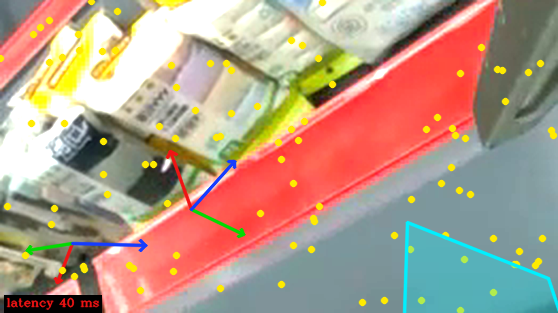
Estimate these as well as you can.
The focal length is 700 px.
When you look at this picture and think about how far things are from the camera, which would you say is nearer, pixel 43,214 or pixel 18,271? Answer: Pixel 43,214.
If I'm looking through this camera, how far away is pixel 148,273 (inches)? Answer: 14.3 inches.
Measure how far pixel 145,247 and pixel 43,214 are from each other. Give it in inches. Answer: 23.4 inches.
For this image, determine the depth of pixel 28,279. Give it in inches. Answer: 42.4 inches.
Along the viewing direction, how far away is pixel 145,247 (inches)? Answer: 14.4 inches.
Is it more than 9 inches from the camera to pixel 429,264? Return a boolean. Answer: True
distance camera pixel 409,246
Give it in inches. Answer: 12.1 inches.
